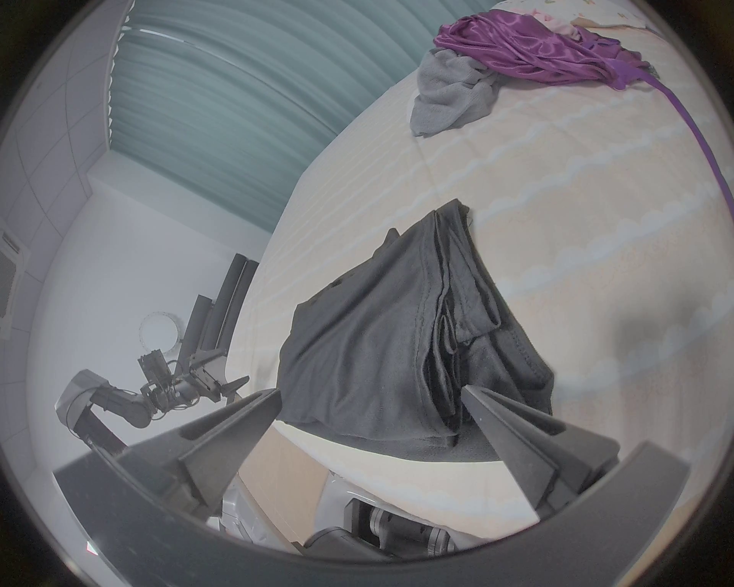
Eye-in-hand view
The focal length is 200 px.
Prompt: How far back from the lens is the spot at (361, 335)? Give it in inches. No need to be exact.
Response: 7 in

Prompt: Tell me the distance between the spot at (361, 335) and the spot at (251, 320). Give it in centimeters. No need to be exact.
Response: 62 cm

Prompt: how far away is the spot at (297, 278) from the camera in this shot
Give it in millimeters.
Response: 452 mm

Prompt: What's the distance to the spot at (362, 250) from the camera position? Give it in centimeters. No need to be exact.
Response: 29 cm

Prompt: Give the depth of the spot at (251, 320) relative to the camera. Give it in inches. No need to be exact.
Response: 26 in

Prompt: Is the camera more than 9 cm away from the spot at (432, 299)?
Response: Yes

